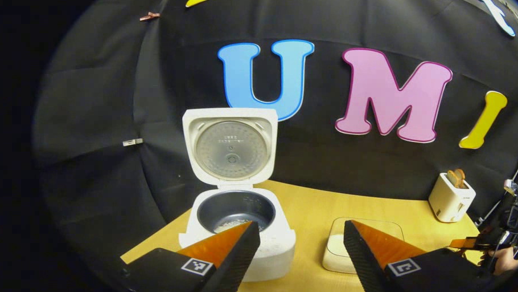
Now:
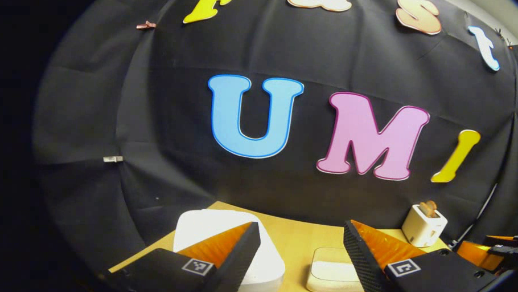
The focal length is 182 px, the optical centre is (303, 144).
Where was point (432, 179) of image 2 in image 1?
[460, 144]
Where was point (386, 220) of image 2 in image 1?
[412, 189]
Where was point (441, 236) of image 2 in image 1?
[468, 211]
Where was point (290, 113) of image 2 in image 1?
[302, 73]
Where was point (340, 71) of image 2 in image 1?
[351, 29]
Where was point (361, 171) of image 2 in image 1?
[384, 131]
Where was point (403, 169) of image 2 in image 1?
[428, 130]
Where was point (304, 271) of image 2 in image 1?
[321, 245]
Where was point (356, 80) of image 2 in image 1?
[369, 36]
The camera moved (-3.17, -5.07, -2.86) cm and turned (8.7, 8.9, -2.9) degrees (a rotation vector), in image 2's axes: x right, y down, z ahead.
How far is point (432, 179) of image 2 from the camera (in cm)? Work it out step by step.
Match in image 1: (460, 144)
Lens distortion: too large to triangulate
Estimated depth ≈ 59.9 cm
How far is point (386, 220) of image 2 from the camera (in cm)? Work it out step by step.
Match in image 1: (412, 189)
Lens distortion: too large to triangulate
Estimated depth ≈ 69.1 cm
